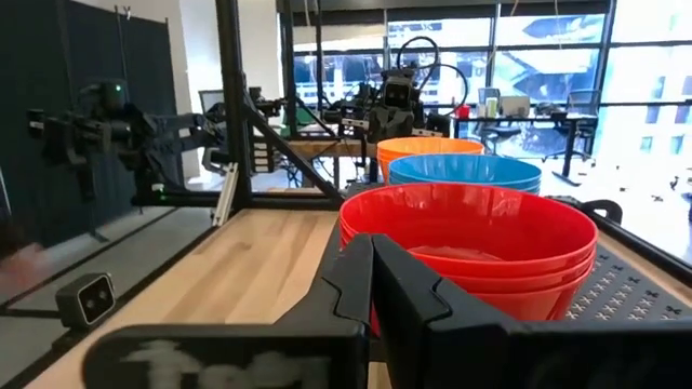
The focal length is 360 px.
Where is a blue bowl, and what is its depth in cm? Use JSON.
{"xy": [493, 171], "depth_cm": 31.0}
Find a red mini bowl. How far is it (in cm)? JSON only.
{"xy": [503, 222], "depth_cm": 21.4}
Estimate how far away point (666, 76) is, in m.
4.476
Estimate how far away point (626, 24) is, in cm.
442.7
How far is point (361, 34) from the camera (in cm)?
498.9
